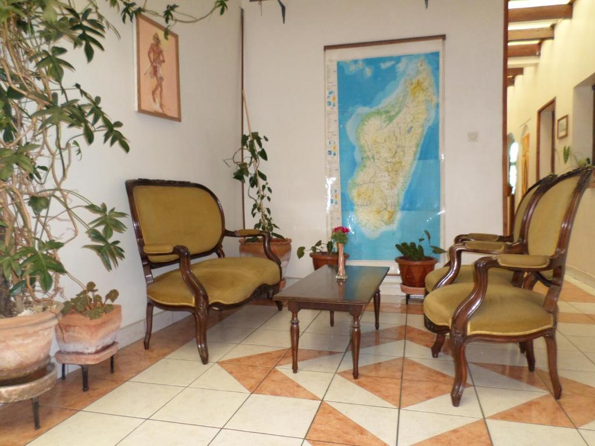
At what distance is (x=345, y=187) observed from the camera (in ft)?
15.0

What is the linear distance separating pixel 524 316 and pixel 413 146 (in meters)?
2.64

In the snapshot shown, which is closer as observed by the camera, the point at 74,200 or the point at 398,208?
the point at 74,200

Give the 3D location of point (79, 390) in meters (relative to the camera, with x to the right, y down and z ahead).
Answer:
(-1.14, 0.88, 2.30)

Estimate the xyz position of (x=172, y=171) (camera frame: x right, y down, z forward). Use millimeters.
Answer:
(-1021, -419, 3578)

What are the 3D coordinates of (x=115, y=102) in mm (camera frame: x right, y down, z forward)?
(-1220, -810, 2947)

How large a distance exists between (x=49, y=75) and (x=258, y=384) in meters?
1.81

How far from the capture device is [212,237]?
11.9 ft

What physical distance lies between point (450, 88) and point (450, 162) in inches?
28.1

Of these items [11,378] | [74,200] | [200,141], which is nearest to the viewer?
[11,378]

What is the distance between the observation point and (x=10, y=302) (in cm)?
200

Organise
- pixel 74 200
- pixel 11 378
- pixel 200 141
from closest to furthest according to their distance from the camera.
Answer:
pixel 11 378 → pixel 74 200 → pixel 200 141

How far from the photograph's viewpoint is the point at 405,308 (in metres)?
3.89

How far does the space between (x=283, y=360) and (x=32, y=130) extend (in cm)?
187

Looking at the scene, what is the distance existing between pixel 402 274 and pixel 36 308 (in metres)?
3.04

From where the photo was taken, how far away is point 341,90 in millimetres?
4523

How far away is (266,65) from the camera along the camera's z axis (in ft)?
15.6

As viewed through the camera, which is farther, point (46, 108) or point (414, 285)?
point (414, 285)

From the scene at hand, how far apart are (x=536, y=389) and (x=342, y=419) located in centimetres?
105

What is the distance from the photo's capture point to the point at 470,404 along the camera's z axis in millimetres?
2088

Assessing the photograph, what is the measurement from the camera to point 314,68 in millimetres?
4594

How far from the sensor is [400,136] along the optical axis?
4.39m

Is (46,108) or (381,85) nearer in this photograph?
(46,108)
